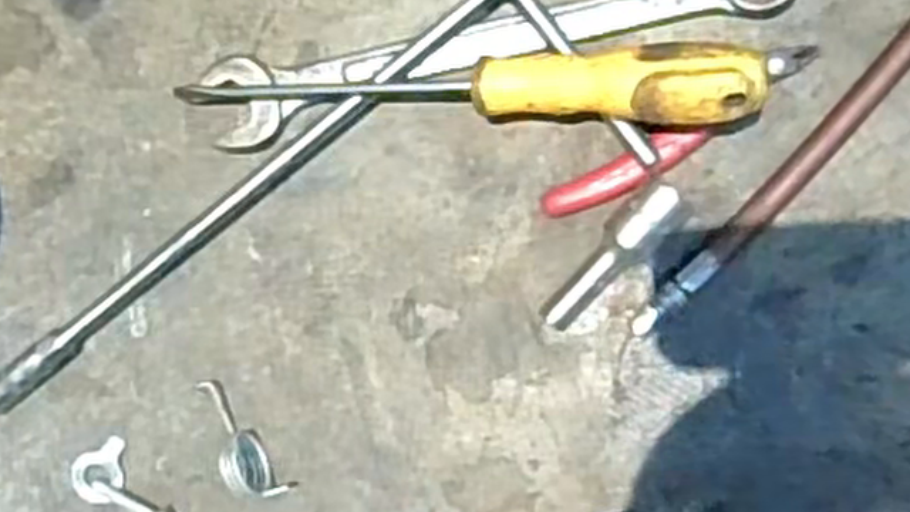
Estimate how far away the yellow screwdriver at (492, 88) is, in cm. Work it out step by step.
Edges: (184, 88), (774, 84)
Physical size parallel to the image plane ≈ 24.3 cm
Apparent size = √((774 - 184)² + (88 - 84)²) = 590 px
Focal length ≈ 1100 px
Depth = focal length × physical size / apparent size = 1100 × 24.3 / 590 = 45.3 cm
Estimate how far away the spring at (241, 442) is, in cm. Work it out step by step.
Edges: (199, 383), (281, 497)
Physical size parallel to the image plane ≈ 6.1 cm
Apparent size = √((281 - 199)² + (497 - 383)²) = 140 px
Depth = focal length × physical size / apparent size = 1100 × 6.1 / 140 = 47.9 cm
